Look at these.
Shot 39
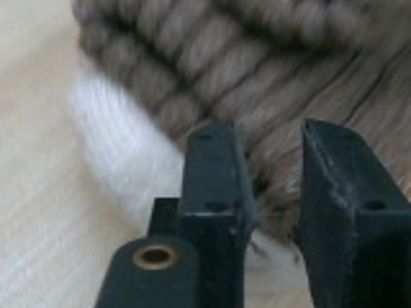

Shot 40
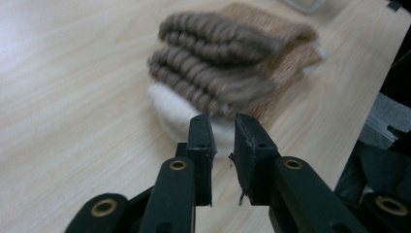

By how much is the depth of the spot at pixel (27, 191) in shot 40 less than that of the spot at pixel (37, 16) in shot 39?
2.0 inches
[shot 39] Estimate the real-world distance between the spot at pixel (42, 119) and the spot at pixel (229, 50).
Around 3.0 inches
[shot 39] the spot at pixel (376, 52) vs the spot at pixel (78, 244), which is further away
The spot at pixel (78, 244)
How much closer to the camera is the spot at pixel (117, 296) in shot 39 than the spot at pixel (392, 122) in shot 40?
48.8 inches
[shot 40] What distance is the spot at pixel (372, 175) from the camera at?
Around 12.3 inches
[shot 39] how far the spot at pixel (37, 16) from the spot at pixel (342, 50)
Around 4.4 inches
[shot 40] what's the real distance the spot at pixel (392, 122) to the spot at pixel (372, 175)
Around 53.1 inches
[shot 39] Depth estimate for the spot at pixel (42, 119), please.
Around 6.5 inches
